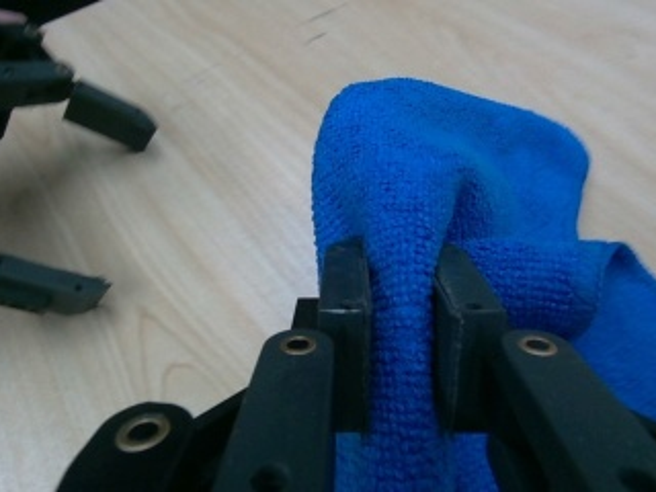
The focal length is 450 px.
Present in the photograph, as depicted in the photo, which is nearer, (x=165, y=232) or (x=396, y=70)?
(x=165, y=232)

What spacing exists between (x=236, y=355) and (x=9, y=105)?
0.484 feet

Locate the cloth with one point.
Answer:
(431, 154)

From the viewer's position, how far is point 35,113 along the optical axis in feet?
0.933

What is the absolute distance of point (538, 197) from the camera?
0.605 ft

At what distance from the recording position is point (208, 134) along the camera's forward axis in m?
0.251

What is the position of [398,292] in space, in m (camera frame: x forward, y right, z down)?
(0.088, 0.014, 0.009)

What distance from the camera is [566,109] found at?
0.734ft

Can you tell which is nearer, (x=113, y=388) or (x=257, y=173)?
(x=113, y=388)

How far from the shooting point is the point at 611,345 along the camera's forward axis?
0.146 meters

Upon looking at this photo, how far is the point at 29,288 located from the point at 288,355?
14.4 centimetres

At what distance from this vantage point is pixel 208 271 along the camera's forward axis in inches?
7.85

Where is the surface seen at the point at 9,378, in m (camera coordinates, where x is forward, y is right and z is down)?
(0.185, -0.128, 0.053)

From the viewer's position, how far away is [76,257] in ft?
0.705

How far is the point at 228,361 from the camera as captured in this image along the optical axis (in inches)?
6.87

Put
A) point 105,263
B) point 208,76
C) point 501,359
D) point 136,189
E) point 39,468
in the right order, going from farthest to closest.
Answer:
point 208,76
point 136,189
point 105,263
point 39,468
point 501,359

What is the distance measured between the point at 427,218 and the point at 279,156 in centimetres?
14.9

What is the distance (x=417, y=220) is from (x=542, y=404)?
0.050 m
